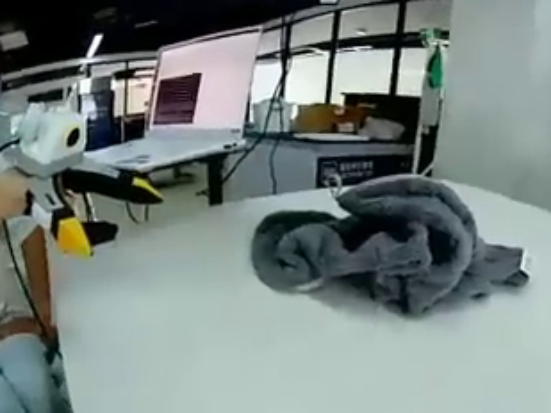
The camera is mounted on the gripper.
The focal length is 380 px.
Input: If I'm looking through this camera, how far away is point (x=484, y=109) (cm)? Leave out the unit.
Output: 267.2
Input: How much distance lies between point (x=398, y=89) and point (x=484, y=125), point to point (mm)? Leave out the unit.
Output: 1632
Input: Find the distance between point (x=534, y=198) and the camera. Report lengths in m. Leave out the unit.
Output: 2.486
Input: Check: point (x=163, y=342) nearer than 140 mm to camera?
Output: no
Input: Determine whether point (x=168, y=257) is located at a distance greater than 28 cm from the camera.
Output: yes
